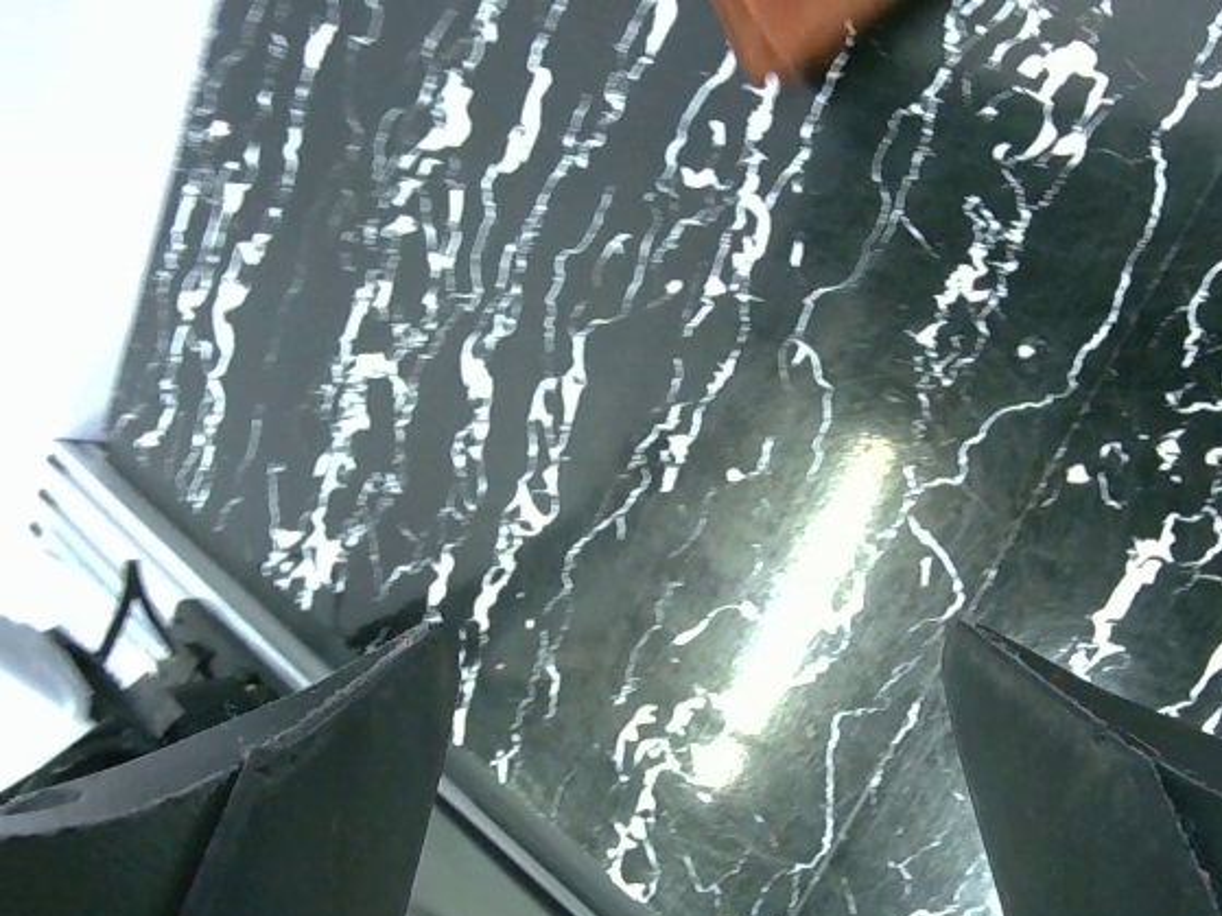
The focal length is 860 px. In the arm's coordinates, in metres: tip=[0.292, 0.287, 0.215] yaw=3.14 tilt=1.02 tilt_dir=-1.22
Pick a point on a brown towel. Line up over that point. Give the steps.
Brown towel: at (783, 38)
Going straight down, the gripper lands at: (962, 610)
Error right in the picture ≈ -0.061 m
Error up in the picture ≈ 0.234 m
Picture right, in the arm's axes = (cos(yaw), sin(yaw)) = (cos(3.14), sin(3.14)) = (-1.000, 0.002)
Picture up, in the arm's axes = (-sin(yaw), cos(yaw)) = (-0.002, -1.000)
Move = error right × picture right + error up × picture up = -0.061 × (-1.000, 0.002) + 0.234 × (-0.002, -1.000) = (0.061, -0.234) m
Goal = tip + move = (0.292, 0.287) + (0.061, -0.234) = (0.353, 0.053) m
Length of the move = √(0.061² + (-0.234)²) = 0.242 m
Lined up to begin with (within 0.02 m)? 0.242 ≥ 0.02, so no
